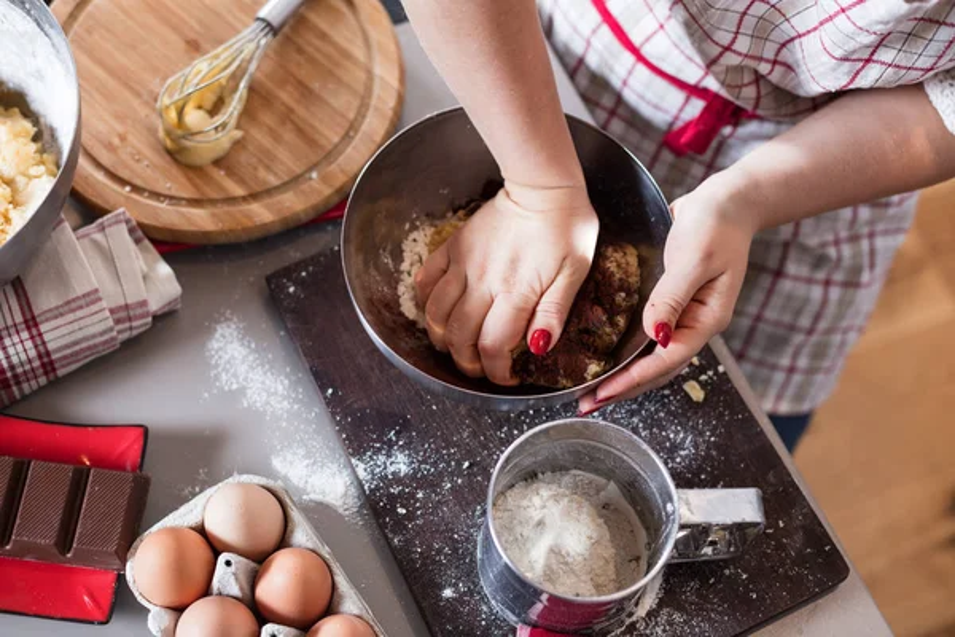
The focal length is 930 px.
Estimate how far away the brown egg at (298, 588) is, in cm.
74.9
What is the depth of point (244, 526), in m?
0.774
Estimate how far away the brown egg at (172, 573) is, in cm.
74.7
